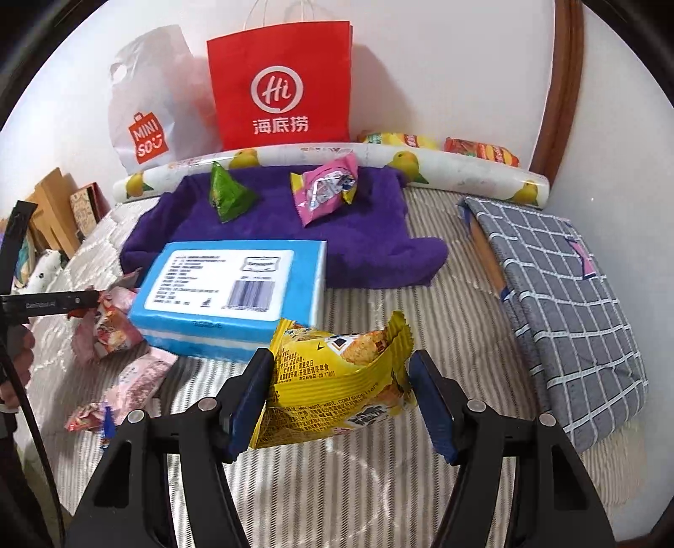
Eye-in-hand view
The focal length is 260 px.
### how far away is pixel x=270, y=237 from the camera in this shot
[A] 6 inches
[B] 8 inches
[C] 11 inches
C

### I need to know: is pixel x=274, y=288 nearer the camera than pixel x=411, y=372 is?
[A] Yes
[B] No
B

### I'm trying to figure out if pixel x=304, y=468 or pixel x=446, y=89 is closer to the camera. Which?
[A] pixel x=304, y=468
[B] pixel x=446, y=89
A

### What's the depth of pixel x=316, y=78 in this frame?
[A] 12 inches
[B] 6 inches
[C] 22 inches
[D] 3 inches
A

